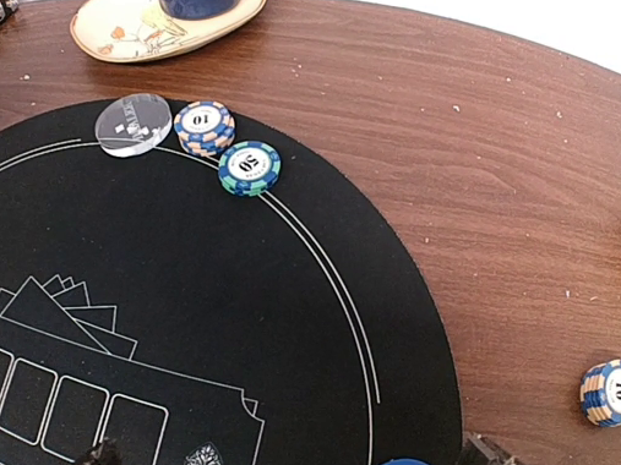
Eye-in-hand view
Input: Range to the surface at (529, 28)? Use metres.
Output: 0.393 m
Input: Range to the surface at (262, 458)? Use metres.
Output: 0.184 m
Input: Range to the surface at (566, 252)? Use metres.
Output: 0.258 m
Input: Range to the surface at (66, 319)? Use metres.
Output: 0.213 m
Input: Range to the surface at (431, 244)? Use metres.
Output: 0.255 m
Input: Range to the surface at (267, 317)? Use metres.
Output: 0.223 m
